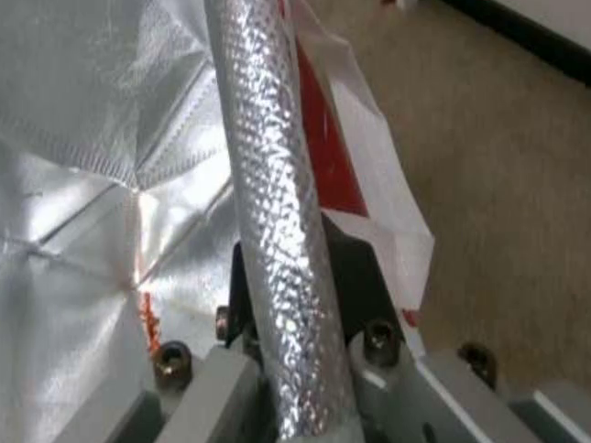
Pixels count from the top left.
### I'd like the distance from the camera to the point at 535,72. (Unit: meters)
0.931m

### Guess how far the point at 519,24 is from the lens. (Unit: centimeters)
96.2cm

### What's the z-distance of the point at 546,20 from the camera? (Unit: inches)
36.0in

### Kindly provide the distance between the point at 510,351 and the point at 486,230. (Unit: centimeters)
17.1cm

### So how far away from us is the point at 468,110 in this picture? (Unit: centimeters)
90.8cm

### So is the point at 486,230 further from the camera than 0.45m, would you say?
Yes

